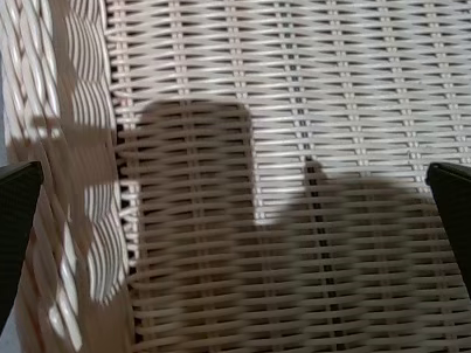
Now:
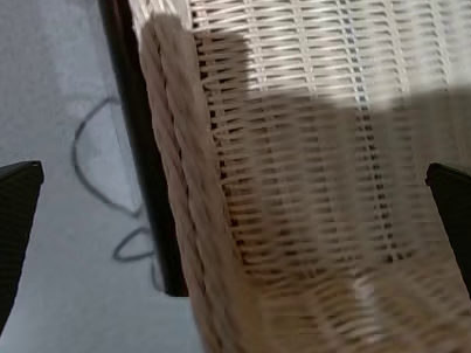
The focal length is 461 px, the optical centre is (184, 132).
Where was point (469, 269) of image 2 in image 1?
on the gripper
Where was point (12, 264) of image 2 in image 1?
on the gripper
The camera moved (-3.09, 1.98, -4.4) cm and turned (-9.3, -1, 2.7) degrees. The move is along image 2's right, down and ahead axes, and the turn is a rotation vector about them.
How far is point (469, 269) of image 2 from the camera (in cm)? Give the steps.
In image 1: it moves with the camera, so can't triangulate
Depth by eye ≈ 9.3 cm
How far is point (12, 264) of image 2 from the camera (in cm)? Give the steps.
In image 1: it moves with the camera, so can't triangulate
Depth by eye ≈ 9.5 cm
